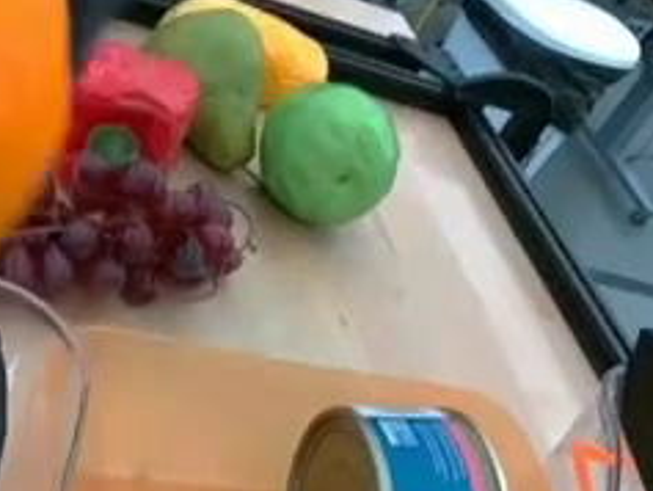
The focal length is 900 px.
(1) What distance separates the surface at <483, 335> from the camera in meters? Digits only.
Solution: 0.510
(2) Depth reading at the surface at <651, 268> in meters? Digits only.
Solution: 2.802
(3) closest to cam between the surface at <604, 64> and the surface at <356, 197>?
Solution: surface at <356, 197>
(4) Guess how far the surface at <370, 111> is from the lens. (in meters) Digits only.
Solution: 0.485
